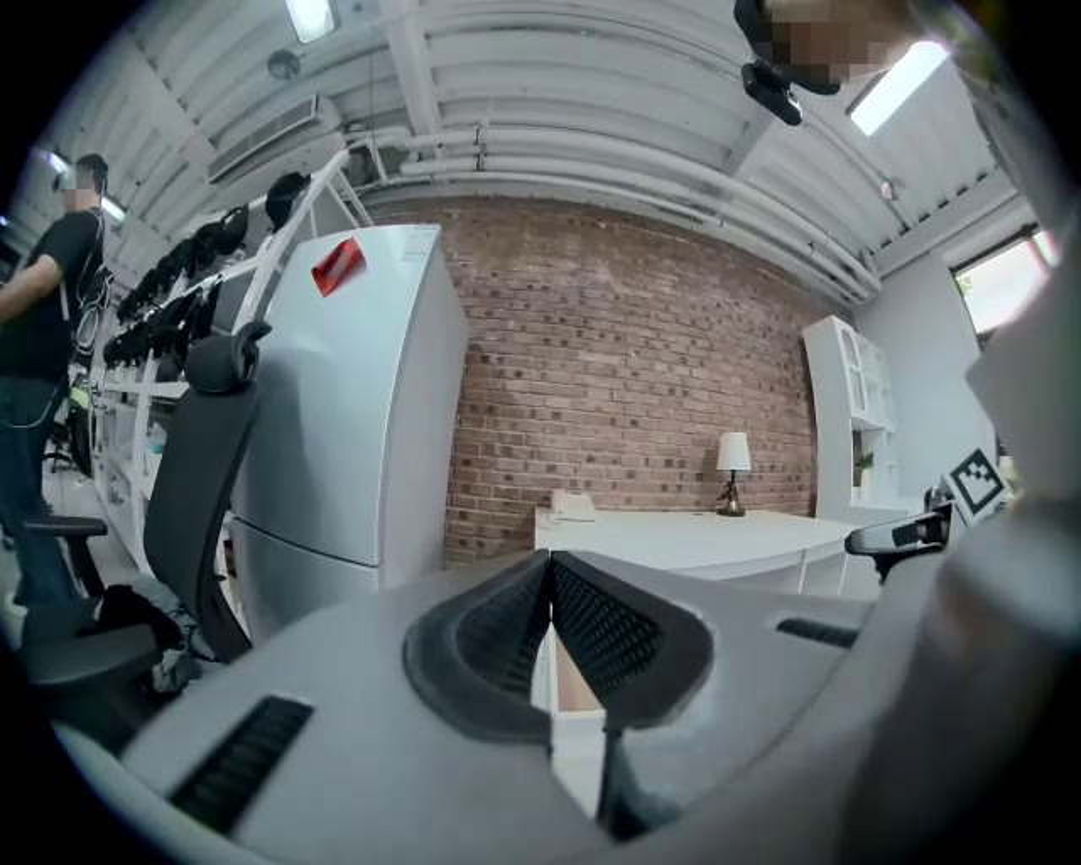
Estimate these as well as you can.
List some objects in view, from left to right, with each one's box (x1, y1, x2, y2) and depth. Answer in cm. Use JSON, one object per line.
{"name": "white object", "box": [233, 226, 468, 640], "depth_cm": 44.0}
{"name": "red cloth", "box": [312, 238, 365, 297], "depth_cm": 47.7}
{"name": "white object", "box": [535, 509, 855, 579], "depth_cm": 60.0}
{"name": "white object", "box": [552, 490, 596, 522], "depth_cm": 86.2}
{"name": "table lamp", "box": [716, 432, 752, 517], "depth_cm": 96.7}
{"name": "white object", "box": [716, 432, 752, 471], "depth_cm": 96.9}

